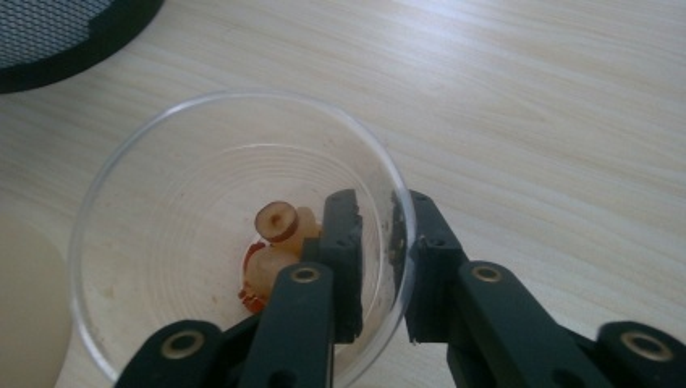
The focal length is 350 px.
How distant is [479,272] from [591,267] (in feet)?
0.437

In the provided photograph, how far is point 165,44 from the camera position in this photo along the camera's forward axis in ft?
0.739

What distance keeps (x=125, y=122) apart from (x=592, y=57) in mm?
286

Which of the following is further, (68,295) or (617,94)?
(617,94)

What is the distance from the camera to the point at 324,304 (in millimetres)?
61

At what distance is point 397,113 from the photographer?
20.3 cm

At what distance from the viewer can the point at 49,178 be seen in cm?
18.7

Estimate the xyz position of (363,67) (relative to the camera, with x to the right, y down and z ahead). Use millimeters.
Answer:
(13, -78, 217)

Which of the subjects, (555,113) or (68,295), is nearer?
(68,295)

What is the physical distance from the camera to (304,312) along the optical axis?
59 millimetres

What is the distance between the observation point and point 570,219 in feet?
0.580

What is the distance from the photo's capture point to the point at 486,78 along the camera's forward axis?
21.3cm

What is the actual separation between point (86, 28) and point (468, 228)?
0.793 feet

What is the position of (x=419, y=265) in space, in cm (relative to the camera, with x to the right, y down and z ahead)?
(1.7, 1.6, 7.9)

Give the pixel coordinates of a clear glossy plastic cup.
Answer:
(148, 162)

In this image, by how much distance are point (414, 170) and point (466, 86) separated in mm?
67

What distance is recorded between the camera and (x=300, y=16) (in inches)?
9.23

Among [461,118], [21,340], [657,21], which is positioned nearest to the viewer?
[21,340]
